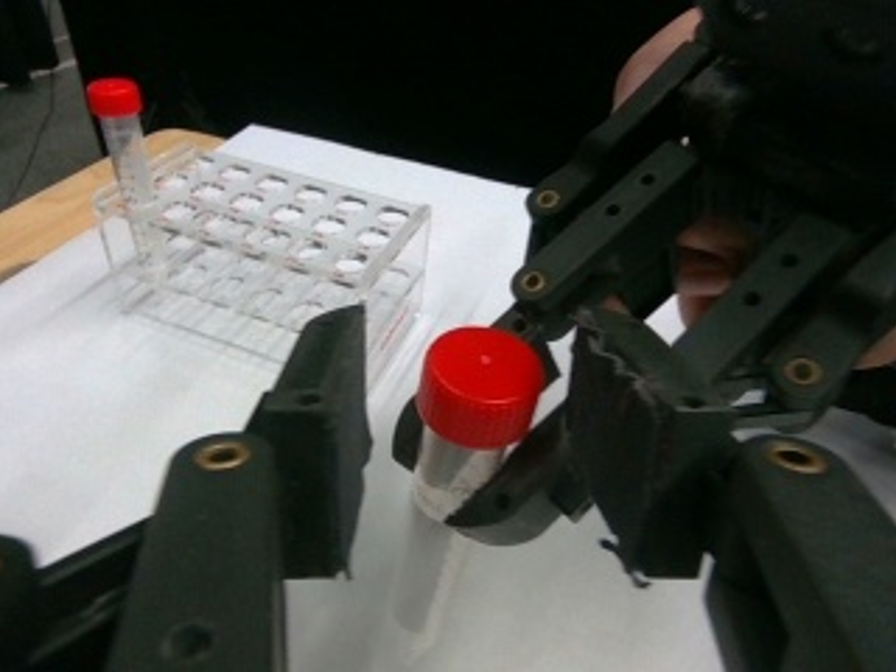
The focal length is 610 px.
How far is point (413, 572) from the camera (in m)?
0.14
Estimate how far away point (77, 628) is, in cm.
6.2
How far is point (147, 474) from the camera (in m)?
0.27
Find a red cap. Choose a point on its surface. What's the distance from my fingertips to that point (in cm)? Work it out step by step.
Where the fingertips would meet: at (466, 377), depth: about 11.4 cm
Red cap: at (483, 368), depth: about 10.5 cm
Forward = object depth - fingertip depth = 10.5 - 11.4 = -0.9 cm
Right of the fingertips: about 0.2 cm
Down from the fingertips: about -0.2 cm
Total distance = sqrt(forward^2 + right^2 + down^2) = sqrt((-0.9)^2 + 0.2^2 + (-0.2)^2) = 0.9 cm
